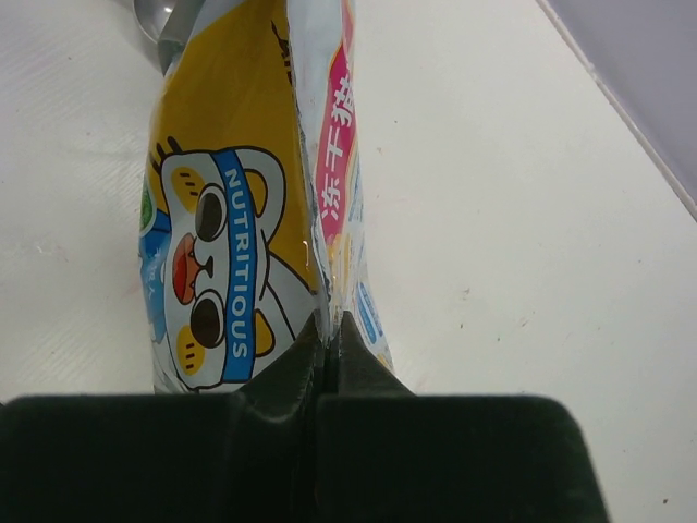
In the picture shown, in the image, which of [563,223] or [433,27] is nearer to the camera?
[433,27]

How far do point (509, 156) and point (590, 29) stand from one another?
21.7cm

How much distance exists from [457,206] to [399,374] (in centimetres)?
19.3

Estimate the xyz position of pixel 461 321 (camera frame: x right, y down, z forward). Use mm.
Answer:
(119, 63, 463)

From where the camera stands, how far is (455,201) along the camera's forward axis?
473 millimetres

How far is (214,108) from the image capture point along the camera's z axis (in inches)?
6.83

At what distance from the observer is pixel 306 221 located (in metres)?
0.155

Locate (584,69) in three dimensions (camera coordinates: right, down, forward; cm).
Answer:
(30.7, -25.6, 55.7)

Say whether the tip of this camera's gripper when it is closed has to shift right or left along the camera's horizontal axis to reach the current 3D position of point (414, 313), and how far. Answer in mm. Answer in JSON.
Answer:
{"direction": "right", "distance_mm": 71}

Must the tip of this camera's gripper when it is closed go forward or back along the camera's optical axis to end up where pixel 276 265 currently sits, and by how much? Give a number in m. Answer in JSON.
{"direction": "forward", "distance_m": 0.020}

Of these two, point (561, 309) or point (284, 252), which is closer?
point (284, 252)

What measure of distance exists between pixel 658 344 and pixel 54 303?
2.247 ft

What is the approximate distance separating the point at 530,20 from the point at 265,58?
517 mm

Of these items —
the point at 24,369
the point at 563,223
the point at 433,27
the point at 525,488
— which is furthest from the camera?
the point at 563,223

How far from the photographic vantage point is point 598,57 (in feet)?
1.838

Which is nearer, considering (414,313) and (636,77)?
(414,313)

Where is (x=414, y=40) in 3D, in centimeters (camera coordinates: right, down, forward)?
(7.0, -24.8, 47.3)

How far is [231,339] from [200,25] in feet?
0.410

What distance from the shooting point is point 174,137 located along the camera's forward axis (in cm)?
19.3

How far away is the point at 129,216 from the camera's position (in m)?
0.364

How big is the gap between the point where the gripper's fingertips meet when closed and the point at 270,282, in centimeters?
3.7

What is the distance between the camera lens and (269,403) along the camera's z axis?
0.073 m

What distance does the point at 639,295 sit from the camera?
0.555 m

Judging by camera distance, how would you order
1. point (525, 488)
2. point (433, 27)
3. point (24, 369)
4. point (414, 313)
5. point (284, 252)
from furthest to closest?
point (433, 27) → point (414, 313) → point (24, 369) → point (284, 252) → point (525, 488)

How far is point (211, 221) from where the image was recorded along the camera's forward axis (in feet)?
0.636

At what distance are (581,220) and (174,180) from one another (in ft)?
1.627

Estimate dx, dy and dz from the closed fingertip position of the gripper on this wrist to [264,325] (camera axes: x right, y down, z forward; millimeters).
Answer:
(-30, 5, 26)
